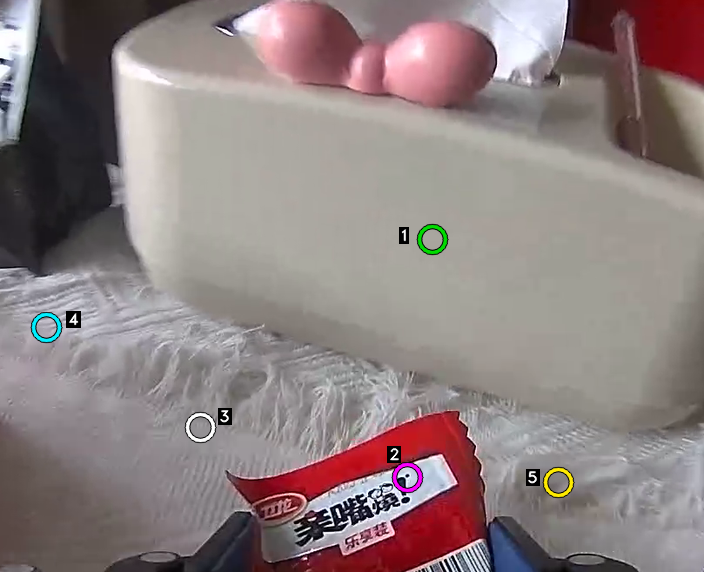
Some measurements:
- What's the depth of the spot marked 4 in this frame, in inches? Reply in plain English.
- About 9.2 inches from the camera.
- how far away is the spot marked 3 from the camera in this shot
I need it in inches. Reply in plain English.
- Somewhere near 8.0 inches.
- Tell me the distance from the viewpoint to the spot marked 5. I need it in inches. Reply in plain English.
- Roughly 7.6 inches.
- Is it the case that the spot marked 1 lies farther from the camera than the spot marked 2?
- Yes
